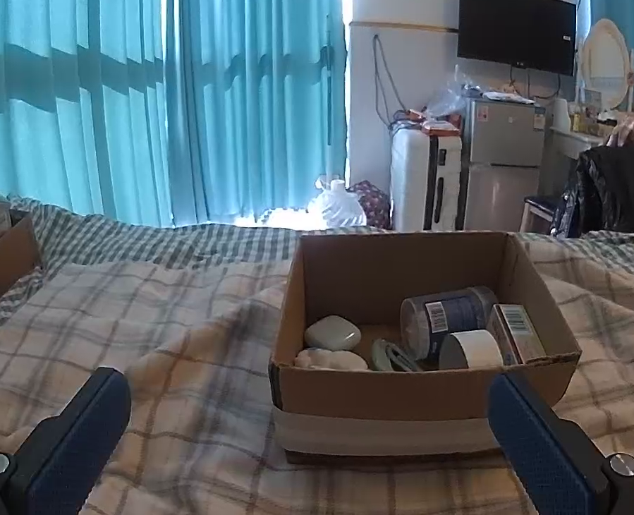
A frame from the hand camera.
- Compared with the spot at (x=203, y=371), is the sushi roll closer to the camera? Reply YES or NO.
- sushi roll not found
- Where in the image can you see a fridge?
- (x=501, y=164)
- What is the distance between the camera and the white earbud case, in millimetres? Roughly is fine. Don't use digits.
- four hundred twenty-three millimetres
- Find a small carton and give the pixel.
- (x=517, y=332)
